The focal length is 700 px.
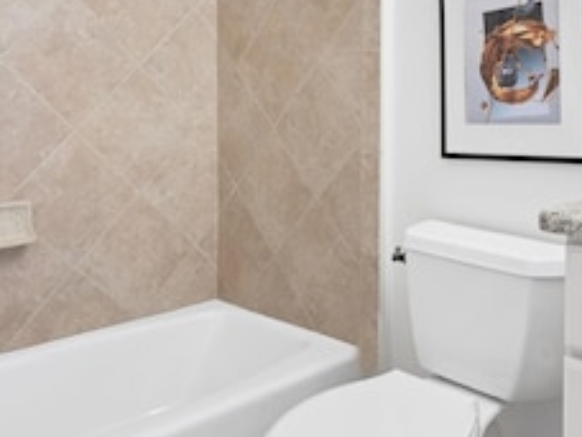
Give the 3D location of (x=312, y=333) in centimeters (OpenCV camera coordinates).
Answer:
(8, 33, 223)

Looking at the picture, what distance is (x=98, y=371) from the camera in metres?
2.26

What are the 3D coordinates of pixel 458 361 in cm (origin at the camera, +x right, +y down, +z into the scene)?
(39, 31, 162)

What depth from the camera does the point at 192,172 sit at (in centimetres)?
248

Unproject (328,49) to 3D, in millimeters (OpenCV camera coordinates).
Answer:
(119, -518, 2076)

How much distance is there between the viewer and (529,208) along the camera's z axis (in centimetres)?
168

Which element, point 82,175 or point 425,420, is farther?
point 82,175

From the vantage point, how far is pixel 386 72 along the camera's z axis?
1926mm

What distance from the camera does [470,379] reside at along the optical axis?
1608 mm

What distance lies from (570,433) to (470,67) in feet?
3.15

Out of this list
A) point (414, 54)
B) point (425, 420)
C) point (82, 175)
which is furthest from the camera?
point (82, 175)

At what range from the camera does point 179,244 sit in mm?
2493

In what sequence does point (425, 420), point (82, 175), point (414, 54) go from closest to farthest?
point (425, 420)
point (414, 54)
point (82, 175)

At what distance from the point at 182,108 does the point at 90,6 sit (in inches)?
17.7

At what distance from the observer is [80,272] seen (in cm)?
228

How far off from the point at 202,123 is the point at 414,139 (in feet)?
2.81

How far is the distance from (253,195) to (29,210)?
0.68 m

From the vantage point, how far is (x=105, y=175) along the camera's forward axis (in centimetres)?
228

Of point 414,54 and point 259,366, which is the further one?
point 259,366

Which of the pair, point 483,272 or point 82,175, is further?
point 82,175

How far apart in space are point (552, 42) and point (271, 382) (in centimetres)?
110

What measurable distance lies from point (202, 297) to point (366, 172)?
86 centimetres

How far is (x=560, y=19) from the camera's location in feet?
4.97
